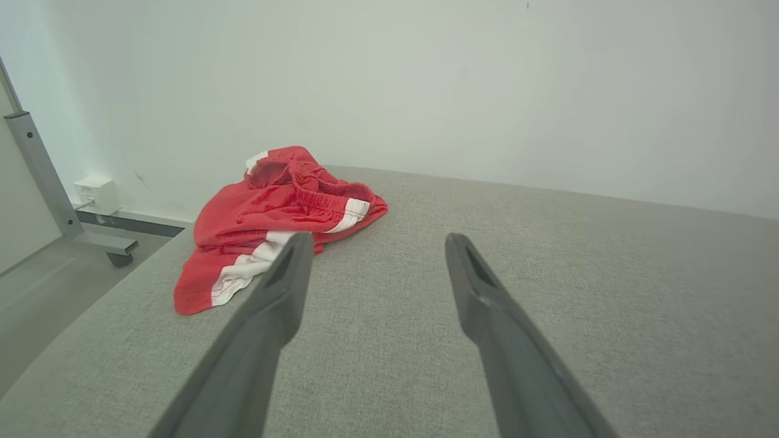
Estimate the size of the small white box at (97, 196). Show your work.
Actual size ≈ 10.1 cm
Edges: (92, 177), (103, 214)
Size in pixels = √((103 - 92)² + (214 - 177)²) = 39 px
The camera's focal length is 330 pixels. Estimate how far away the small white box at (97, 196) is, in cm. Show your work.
Distance = focal length × actual size / size in pixels = 330 × 10.1 / 39 = 85.5 cm
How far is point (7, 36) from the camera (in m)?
0.670
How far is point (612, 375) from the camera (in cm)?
21.5
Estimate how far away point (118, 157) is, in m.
0.826
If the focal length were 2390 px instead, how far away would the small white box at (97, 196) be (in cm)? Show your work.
Distance = focal length × actual size / size in pixels = 2390 × 10.1 / 39 = 618.9 cm
